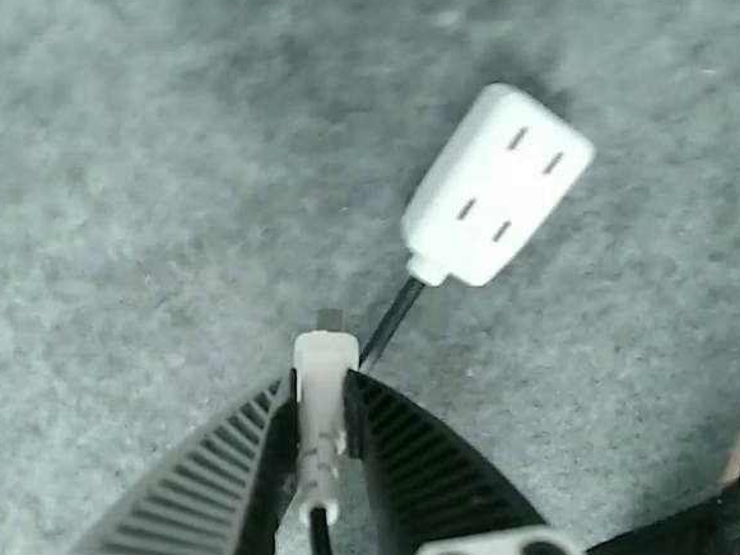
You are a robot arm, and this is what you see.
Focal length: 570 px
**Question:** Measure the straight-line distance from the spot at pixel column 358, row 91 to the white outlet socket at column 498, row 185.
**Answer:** 5 cm

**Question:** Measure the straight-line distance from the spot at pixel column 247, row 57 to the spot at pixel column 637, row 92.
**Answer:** 11 cm

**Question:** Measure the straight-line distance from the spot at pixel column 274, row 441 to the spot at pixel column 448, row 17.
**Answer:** 12 cm

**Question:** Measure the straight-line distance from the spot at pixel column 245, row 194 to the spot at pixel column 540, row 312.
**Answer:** 11 cm

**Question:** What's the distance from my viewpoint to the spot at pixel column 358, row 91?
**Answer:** 16 cm

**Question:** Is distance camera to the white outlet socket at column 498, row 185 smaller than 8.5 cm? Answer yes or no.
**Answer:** No

